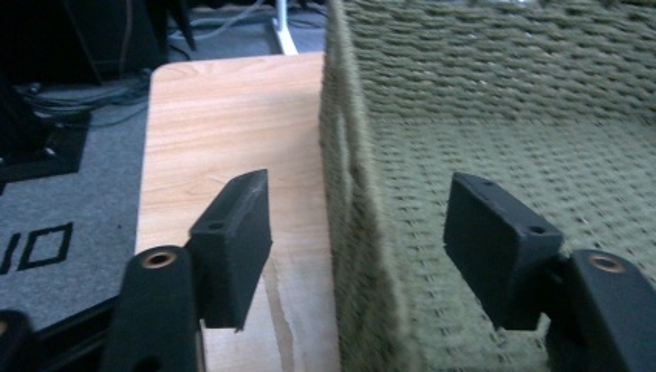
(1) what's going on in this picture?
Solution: a gripper's two black fingers are positioned around the side of a green woven basket on a light wood surface, with grey carpet and some cables in the background.
(2) How far from the grey carpeted floor @ <68, 192> is the spot at pixel <627, 251>? A rough figure will do.
Solution: approx. 1.23 m
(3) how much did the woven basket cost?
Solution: i can't tell its price from the photo.
(4) Under 0.2 m from the camera, the spot at pixel <543, 152>? (yes/no)
Solution: no
(5) What's the depth to the grey carpeted floor @ <68, 192>? A rough figure will do.
Solution: approx. 0.99 m
